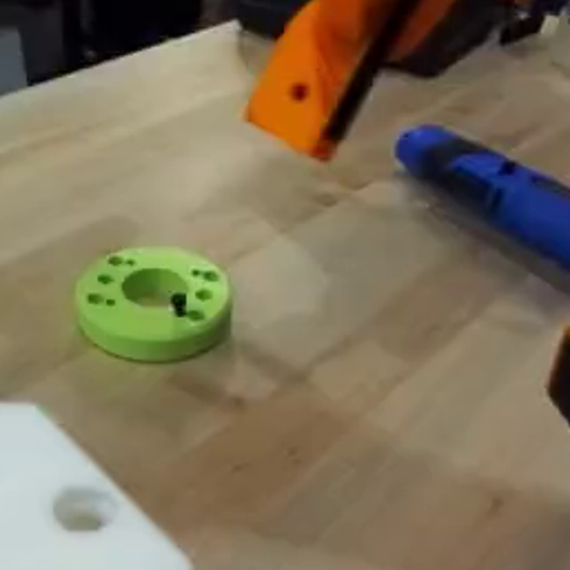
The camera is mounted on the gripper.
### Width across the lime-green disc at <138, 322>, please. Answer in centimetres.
I'd estimate 8.6 cm.

